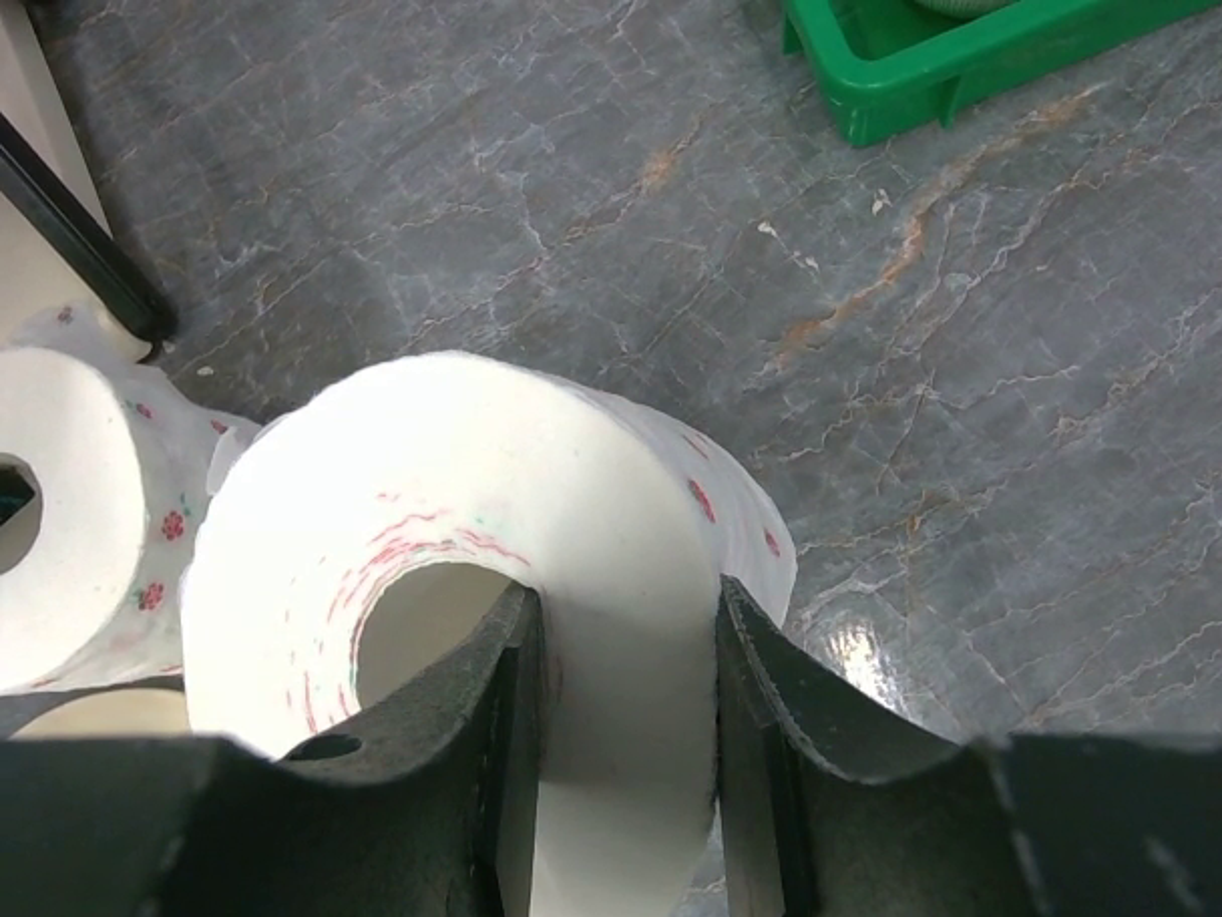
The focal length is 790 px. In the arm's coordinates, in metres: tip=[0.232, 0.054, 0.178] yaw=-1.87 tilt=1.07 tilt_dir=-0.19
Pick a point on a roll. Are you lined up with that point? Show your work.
Roll: at (105, 451)
Where the gripper would land if lowered straight down: (629, 594)
Gap right in the picture ~ -0.172 m
Gap up in the picture ~ 0.048 m
Picture right, in the arm's axes = (cos(yaw), sin(yaw)) = (cos(-1.87), sin(-1.87)) = (-0.295, -0.956)
Picture up, in the arm's axes = (-sin(yaw), cos(yaw)) = (0.956, -0.295)
Move = gap right * picture right + gap up * picture up = -0.172 * (-0.295, -0.956) + 0.048 * (0.956, -0.295) = (0.097, 0.150) m
New position = tip + move = (0.232, 0.054) + (0.097, 0.150) = (0.329, 0.204) m
Length of the move = sqrt(0.097**2 + 0.150**2) = 0.179 m
Lined up (within 0.02 m)? 0.179 >= 0.02, so no
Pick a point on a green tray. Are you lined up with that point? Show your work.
Green tray: at (899, 65)
Where the gripper would land if lowered straight down: (629, 594)
Gap right in the picture ~ 0.075 m
Gap up in the picture ~ 0.184 m
Picture right, in the arm's axes = (cos(yaw), sin(yaw)) = (cos(-1.87), sin(-1.87)) = (-0.295, -0.956)
Picture up, in the arm's axes = (-sin(yaw), cos(yaw)) = (0.956, -0.295)
Move = gap right * picture right + gap up * picture up = 0.075 * (-0.295, -0.956) + 0.184 * (0.956, -0.295) = (0.154, -0.126) m
New position = tip + move = (0.232, 0.054) + (0.154, -0.126) = (0.386, -0.072) m
Length of the move = sqrt(0.154**2 + (-0.126)**2) = 0.199 m
Lined up (within 0.02 m)? 0.199 >= 0.02, so no
